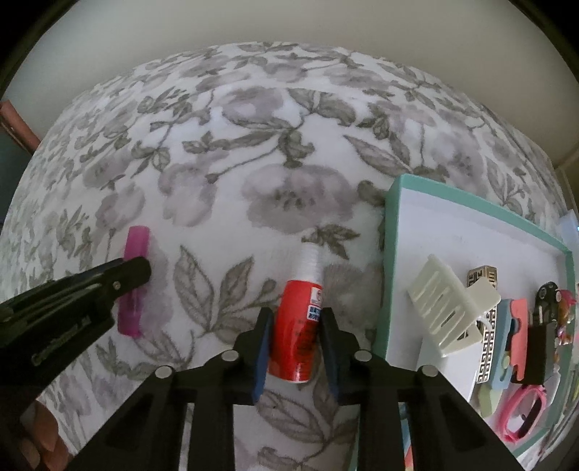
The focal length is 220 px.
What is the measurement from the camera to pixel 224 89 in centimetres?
18.7

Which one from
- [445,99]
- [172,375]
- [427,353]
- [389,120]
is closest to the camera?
[172,375]

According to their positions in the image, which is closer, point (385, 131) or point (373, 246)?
point (373, 246)

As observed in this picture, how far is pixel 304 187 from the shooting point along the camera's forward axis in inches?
5.91

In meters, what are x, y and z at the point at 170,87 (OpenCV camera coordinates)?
(-0.165, -0.226, 0.202)

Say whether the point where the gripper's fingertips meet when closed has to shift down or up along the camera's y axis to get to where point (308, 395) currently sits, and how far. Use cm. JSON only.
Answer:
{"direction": "down", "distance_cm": 4.8}

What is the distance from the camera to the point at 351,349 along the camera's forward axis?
86 mm

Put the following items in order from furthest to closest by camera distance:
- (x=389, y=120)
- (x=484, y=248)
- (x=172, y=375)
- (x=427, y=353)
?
(x=389, y=120), (x=484, y=248), (x=427, y=353), (x=172, y=375)

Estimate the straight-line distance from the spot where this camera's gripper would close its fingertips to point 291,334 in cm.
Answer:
2.3

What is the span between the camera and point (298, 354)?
0.10m

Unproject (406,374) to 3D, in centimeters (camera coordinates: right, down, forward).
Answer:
(4.3, 4.5, 6.8)

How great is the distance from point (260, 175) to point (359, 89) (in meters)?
0.16

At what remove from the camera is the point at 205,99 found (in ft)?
0.60

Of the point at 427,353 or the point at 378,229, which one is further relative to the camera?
the point at 378,229

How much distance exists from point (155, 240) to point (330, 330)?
13.5 cm

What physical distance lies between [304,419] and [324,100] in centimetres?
24.3

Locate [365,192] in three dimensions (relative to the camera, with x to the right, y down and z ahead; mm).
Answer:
(51, -45, 148)

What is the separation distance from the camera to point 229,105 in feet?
0.55

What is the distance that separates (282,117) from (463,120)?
227mm

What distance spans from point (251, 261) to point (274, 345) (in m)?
0.05

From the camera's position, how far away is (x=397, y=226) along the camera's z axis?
10.9cm

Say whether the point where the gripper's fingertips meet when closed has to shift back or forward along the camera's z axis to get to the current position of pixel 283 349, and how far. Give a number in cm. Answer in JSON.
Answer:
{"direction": "back", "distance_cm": 2.5}

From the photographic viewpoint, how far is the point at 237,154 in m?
0.16

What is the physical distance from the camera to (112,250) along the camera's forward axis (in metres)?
0.14

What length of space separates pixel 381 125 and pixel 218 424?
22.2cm

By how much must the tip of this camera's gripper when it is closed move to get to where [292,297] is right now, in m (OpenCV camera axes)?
(-0.001, -0.014, -0.015)

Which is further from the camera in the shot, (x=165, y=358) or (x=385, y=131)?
(x=385, y=131)
